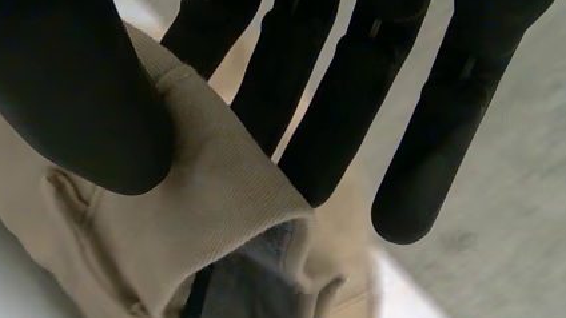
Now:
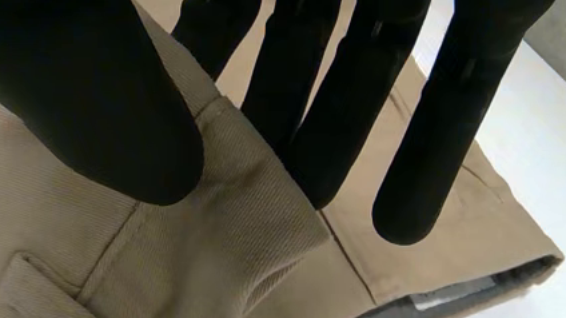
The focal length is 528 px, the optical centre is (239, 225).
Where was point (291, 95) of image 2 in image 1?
moved
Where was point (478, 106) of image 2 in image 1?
on the gripper
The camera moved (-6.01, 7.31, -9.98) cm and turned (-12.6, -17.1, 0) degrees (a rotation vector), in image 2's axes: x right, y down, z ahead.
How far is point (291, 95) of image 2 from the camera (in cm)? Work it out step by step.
Match in image 1: it moved, so can't triangulate
Estimated depth ≈ 13.7 cm
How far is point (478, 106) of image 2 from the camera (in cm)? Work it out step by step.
Match in image 1: it moves with the camera, so can't triangulate
Estimated depth ≈ 11.8 cm
